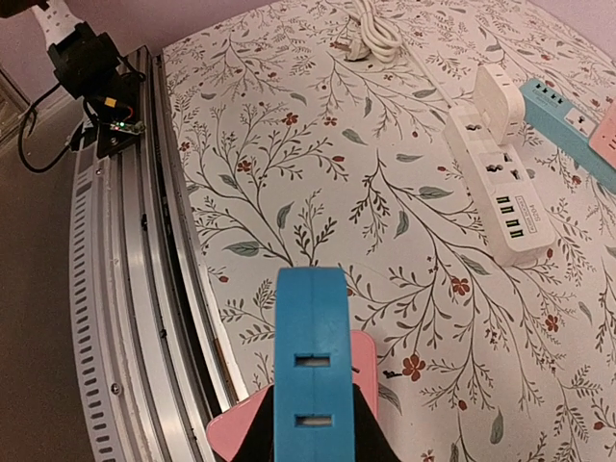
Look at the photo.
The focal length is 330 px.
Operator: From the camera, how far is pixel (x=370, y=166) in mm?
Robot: 304
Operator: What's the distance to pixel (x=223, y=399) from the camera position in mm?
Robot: 229
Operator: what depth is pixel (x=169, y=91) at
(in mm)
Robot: 429
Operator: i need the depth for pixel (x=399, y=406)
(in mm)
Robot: 204
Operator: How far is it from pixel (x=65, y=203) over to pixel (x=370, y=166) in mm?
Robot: 391
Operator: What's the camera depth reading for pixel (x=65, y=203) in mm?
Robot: 359
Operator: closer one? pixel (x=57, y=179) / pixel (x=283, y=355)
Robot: pixel (x=283, y=355)
